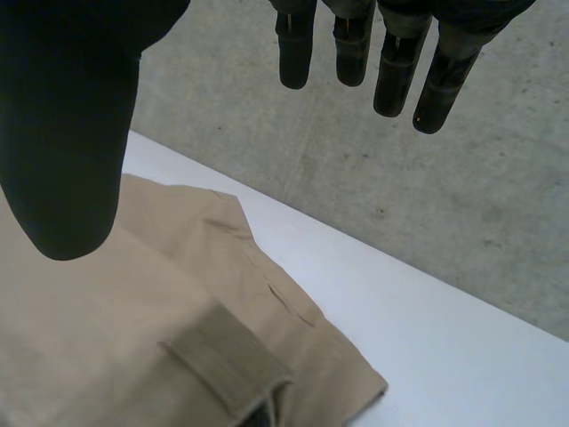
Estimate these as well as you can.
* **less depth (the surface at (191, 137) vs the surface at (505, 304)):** the surface at (505, 304)
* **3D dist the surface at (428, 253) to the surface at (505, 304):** 16 centimetres
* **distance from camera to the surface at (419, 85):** 65 centimetres
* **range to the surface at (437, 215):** 68 centimetres
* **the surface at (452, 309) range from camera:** 61 centimetres
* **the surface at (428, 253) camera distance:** 70 centimetres
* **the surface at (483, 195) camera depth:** 64 centimetres
